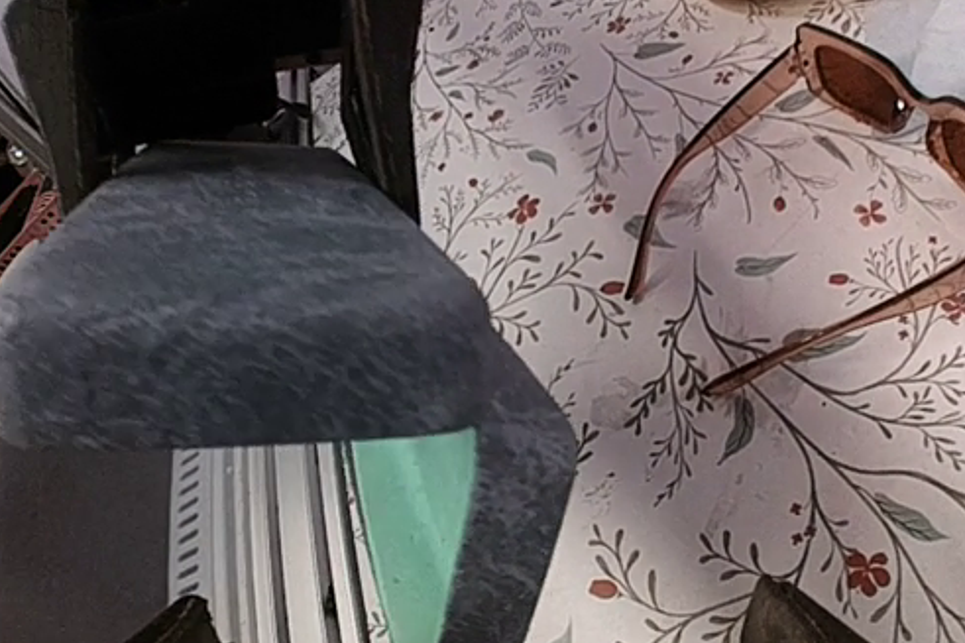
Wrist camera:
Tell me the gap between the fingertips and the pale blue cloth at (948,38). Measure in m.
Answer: 0.323 m
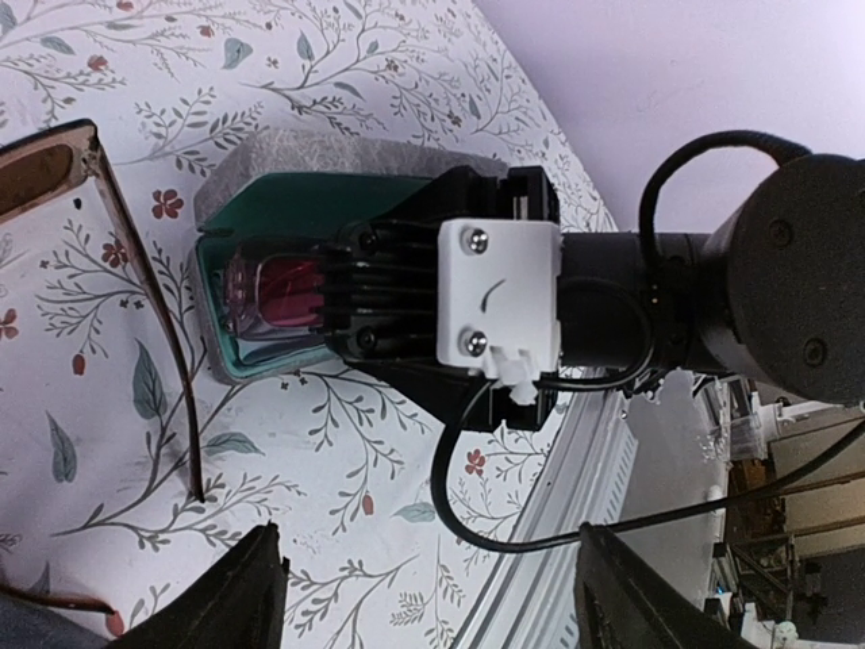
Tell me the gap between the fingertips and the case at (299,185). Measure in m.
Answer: 0.123 m
